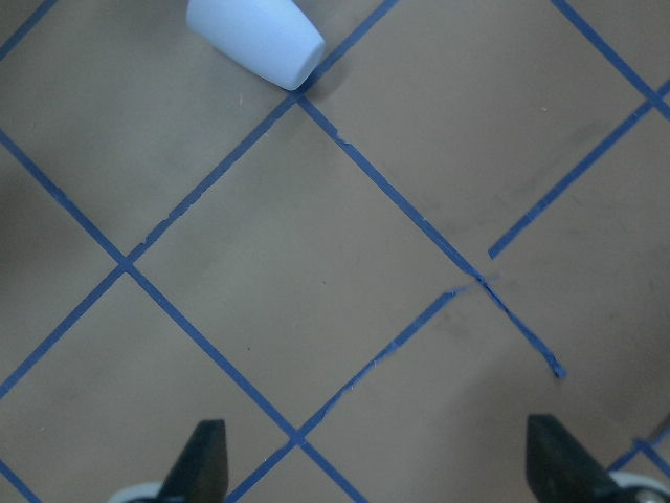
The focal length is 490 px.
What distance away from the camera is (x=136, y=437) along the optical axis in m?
0.49

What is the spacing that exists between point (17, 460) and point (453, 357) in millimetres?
456

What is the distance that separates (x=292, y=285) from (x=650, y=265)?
1.127 ft

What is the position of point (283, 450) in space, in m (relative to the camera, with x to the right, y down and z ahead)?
(-0.053, 0.196, 0.485)

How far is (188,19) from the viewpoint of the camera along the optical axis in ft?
1.37

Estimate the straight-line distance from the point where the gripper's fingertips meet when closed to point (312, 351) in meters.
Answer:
0.32

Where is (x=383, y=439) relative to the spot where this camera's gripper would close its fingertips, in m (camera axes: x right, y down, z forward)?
(0.035, 0.126, 0.320)

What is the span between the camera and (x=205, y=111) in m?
0.47

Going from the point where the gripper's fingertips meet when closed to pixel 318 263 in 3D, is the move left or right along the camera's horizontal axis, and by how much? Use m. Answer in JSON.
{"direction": "left", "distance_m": 0.029}

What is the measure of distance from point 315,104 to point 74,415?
1.295 feet

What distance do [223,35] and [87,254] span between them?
251 millimetres

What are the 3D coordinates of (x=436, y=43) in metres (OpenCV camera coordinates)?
(0.095, -0.199, 0.462)

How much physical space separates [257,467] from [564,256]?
367 mm

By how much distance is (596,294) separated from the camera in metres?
0.47

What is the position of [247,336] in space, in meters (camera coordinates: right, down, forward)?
(-0.088, 0.083, 0.482)

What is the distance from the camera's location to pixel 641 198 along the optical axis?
1.509 feet

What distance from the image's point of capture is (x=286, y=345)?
0.48 metres

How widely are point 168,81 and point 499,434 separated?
0.47 meters

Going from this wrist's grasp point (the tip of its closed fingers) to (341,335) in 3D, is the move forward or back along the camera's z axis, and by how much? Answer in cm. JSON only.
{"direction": "forward", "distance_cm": 31.7}

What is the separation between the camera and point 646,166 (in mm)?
458

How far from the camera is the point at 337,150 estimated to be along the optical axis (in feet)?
1.54

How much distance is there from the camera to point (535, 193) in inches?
18.26
